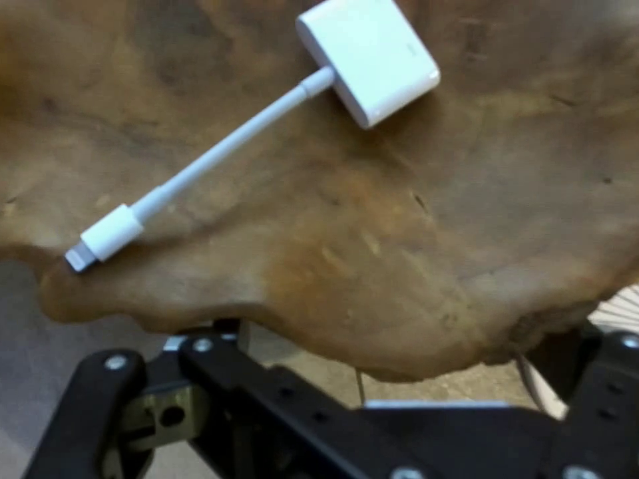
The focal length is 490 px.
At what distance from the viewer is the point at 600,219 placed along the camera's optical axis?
0.125m

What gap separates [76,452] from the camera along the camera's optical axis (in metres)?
0.080

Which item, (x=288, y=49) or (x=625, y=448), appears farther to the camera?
(x=288, y=49)

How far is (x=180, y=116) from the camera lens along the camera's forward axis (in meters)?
0.138

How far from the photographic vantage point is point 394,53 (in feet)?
0.404

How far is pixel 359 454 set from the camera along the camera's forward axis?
0.242 feet

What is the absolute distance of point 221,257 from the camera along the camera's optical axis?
0.127m

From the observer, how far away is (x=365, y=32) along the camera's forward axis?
0.404 feet

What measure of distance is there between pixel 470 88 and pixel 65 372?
16.3 cm

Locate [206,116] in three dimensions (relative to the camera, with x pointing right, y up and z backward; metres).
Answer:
(-0.032, 0.035, -0.138)

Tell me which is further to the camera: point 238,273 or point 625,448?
point 238,273

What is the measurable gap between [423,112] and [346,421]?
88 millimetres

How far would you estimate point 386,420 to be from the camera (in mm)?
93

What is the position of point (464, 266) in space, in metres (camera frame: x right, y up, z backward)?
(0.037, -0.007, -0.129)

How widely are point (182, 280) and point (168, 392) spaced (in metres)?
0.028

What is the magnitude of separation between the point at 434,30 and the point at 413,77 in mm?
22

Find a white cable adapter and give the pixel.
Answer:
[377,60]

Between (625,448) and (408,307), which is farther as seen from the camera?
(408,307)
